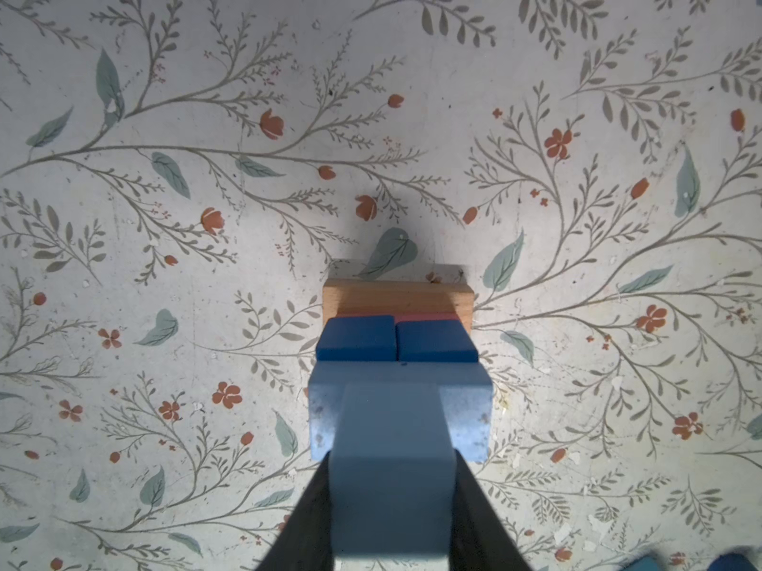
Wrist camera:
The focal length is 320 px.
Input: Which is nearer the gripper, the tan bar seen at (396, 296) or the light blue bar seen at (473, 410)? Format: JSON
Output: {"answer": "light blue bar"}
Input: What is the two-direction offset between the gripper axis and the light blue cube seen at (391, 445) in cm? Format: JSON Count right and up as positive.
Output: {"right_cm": 0, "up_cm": 2}
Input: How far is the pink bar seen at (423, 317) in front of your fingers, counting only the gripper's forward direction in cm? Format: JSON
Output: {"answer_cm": 7}
